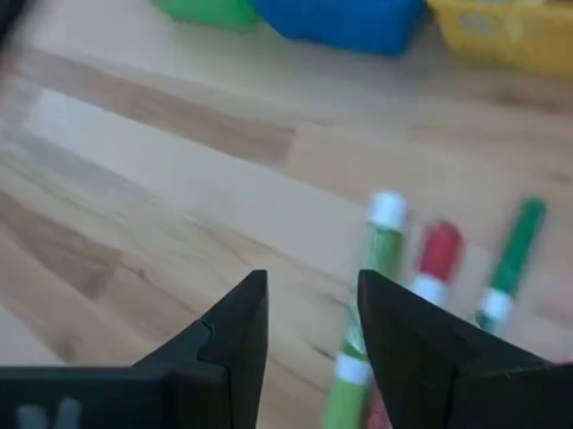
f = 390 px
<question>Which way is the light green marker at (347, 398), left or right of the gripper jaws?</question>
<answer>Right, no doubt.</answer>
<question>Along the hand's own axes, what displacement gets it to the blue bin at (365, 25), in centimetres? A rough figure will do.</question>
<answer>Move 4 cm right, 8 cm up and 14 cm forward.</answer>
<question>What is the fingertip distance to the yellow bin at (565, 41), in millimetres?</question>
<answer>I estimate 159 mm.</answer>
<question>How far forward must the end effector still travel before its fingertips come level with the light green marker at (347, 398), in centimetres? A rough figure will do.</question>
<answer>Roughly 4 cm ahead of the tips.</answer>
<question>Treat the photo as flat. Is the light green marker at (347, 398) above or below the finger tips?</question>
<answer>In the photo, the light green marker at (347, 398) is below the finger tips.</answer>
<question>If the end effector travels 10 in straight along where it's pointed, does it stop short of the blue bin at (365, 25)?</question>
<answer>no</answer>
